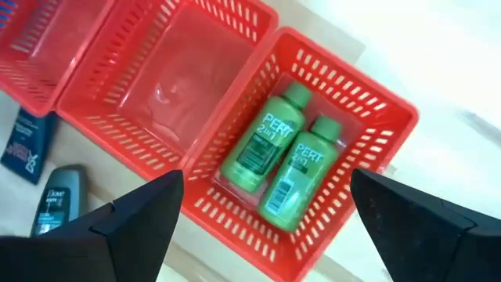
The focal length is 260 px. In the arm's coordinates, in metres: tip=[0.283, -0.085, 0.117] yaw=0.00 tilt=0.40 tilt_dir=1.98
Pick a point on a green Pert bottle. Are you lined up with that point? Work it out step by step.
Green Pert bottle: at (249, 163)
Spot straight below the gripper: (282, 163)
Offset right in the picture ≈ -0.026 m
Offset up in the picture ≈ 0.000 m
Picture right, in the arm's axes = (cos(yaw), sin(yaw)) = (cos(0.00), sin(0.00)) = (1.000, 0.000)
Picture up, in the arm's axes = (-sin(yaw), cos(yaw)) = (0.000, 1.000)
Move = offset right × picture right + offset up × picture up = -0.026 × (1.000, 0.000) + 0.000 × (0.000, 1.000) = (-0.026, 0.000) m
Goal = tip + move = (0.283, -0.085) + (-0.026, 0.000) = (0.257, -0.085) m
Length of the move = √((-0.026)² + 0.000²) = 0.026 m
Lined up (within 0.02 m)? 0.026 ≥ 0.02, so no
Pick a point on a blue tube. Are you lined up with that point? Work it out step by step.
Blue tube: at (32, 135)
Spot straight below the gripper: (282, 163)
Offset right in the picture ≈ -0.239 m
Offset up in the picture ≈ 0.022 m
Picture right, in the arm's axes = (cos(yaw), sin(yaw)) = (cos(0.00), sin(0.00)) = (1.000, 0.000)
Picture up, in the arm's axes = (-sin(yaw), cos(yaw)) = (0.000, 1.000)
Move = offset right × picture right + offset up × picture up = -0.239 × (1.000, 0.000) + 0.022 × (0.000, 1.000) = (-0.239, 0.022) m
Goal = tip + move = (0.283, -0.085) + (-0.239, 0.022) = (0.044, -0.063) m
Length of the move = √((-0.239)² + 0.022²) = 0.240 m
Lined up (within 0.02 m)? 0.240 ≥ 0.02, so no
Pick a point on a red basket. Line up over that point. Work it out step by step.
Red basket: at (282, 253)
Spot straight below the gripper: (282, 163)
Offset right in the picture ≈ 0.001 m
Offset up in the picture ≈ -0.072 m
Picture right, in the arm's axes = (cos(yaw), sin(yaw)) = (cos(0.00), sin(0.00)) = (1.000, 0.000)
Picture up, in the arm's axes = (-sin(yaw), cos(yaw)) = (0.000, 1.000)
Move = offset right × picture right + offset up × picture up = 0.001 × (1.000, 0.000) + (-0.072) × (0.000, 1.000) = (0.001, -0.072) m
Goal = tip + move = (0.283, -0.085) + (0.001, -0.072) = (0.284, -0.157) m
Length of the move = √(0.001² + (-0.072)²) = 0.072 m
Lined up already (within 0.02 m)? 0.072 ≥ 0.02, so no
